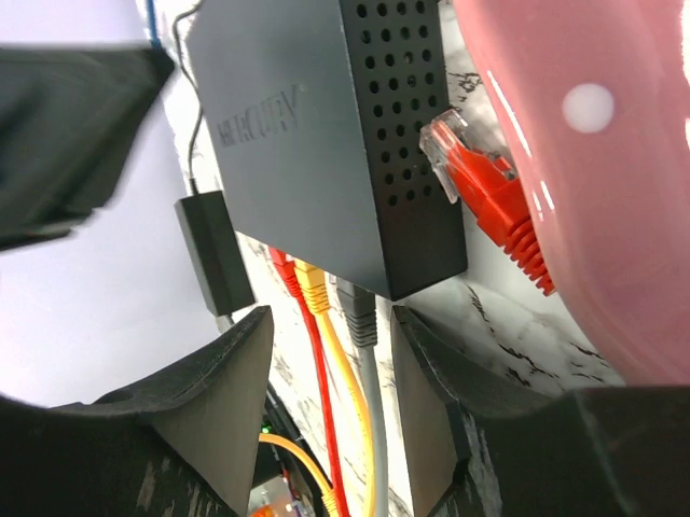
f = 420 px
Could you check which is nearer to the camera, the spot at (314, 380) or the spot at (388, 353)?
The spot at (388, 353).
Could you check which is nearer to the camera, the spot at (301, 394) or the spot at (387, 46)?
The spot at (387, 46).
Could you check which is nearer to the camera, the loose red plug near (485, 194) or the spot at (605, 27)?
The spot at (605, 27).
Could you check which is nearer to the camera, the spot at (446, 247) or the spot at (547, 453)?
The spot at (547, 453).
